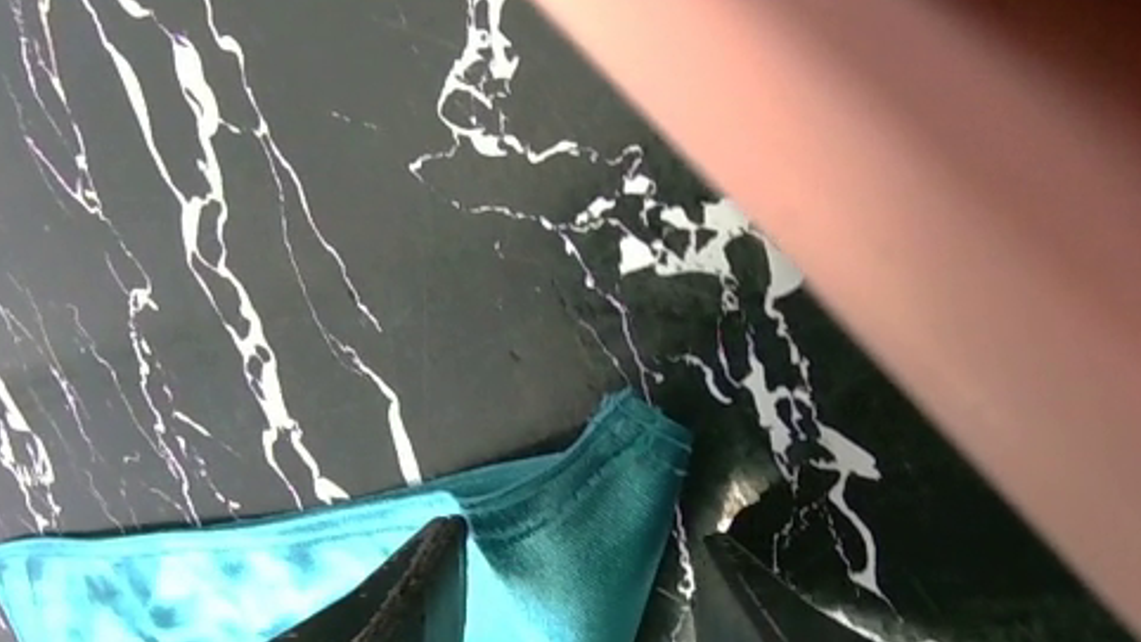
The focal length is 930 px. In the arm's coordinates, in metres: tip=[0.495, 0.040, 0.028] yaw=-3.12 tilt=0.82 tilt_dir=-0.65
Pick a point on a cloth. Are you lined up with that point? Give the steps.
Cloth: at (124, 619)
Where the gripper would land if lowered straight down: (590, 538)
Offset right in the picture ≈ -0.238 m
Offset up in the picture ≈ -0.125 m
Picture right, in the arm's axes = (cos(yaw), sin(yaw)) = (cos(-3.12), sin(-3.12)) = (-1.000, -0.022)
Picture up, in the arm's axes = (-sin(yaw), cos(yaw)) = (0.022, -1.000)
Move = offset right × picture right + offset up × picture up = -0.238 × (-1.000, -0.022) + (-0.125) × (0.022, -1.000) = (0.235, 0.130) m
New position = tip + move = (0.495, 0.040) + (0.235, 0.130) = (0.730, 0.170) m
Length of the move = √(0.235² + 0.130²) = 0.269 m
Lined up (within 0.02 m)? 0.269 ≥ 0.02, so no
